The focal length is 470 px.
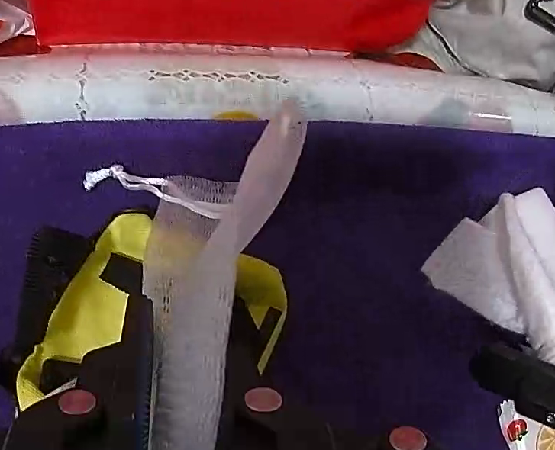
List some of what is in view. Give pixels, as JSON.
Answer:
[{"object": "white mesh drawstring pouch", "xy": [201, 316]}]

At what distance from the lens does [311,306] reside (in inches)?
7.36

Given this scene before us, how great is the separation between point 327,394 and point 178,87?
5.24 inches

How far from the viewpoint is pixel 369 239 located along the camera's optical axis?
0.204 meters

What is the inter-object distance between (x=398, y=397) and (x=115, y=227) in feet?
0.432

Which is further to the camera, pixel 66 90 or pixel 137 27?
pixel 137 27

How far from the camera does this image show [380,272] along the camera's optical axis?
0.661 ft

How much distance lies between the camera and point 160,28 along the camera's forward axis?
21.6cm

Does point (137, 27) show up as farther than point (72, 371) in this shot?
Yes

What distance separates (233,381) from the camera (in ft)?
0.293

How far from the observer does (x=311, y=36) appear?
0.242 meters

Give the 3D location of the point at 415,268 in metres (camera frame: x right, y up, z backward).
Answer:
(0.063, -0.020, -0.207)

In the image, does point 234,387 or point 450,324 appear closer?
point 234,387

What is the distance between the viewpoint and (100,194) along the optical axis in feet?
0.522

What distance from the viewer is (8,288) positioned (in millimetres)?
148

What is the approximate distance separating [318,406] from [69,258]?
0.350 ft

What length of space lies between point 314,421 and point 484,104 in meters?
0.210

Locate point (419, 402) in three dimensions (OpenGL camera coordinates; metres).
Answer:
(0.063, -0.074, -0.184)
